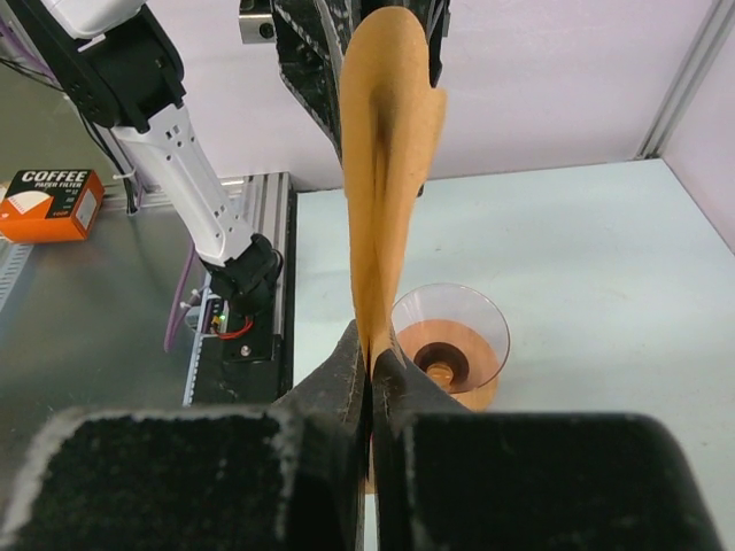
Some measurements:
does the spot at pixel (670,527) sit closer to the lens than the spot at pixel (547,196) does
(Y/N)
Y
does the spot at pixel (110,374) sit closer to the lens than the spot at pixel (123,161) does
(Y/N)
Y
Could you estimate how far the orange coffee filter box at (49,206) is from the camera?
~79 centimeters
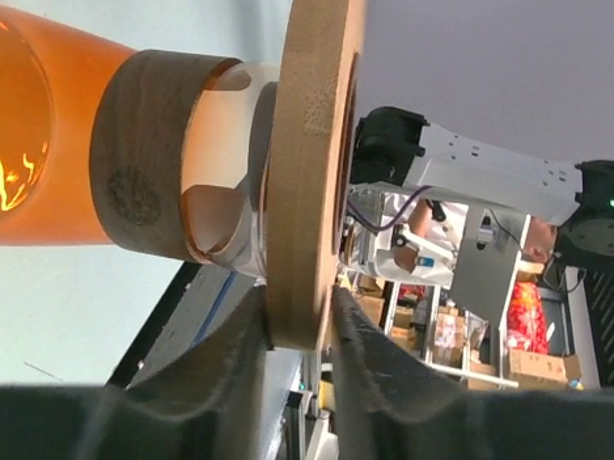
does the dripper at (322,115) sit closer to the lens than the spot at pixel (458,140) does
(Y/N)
Y
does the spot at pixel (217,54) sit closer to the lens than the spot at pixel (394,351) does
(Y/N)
N
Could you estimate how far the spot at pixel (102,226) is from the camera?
~16 centimeters
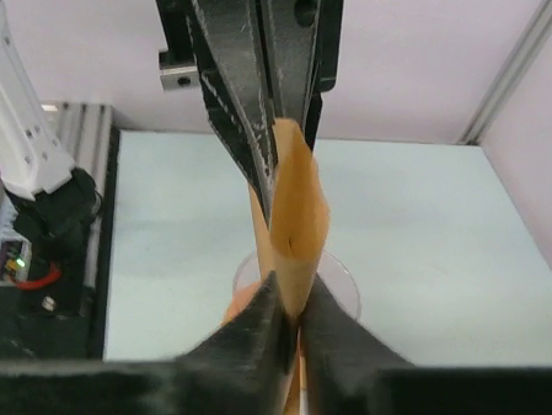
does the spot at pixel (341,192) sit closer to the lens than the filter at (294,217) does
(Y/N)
N
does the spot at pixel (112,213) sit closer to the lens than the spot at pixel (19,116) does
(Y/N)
N
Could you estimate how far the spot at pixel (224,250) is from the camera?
~70 centimeters
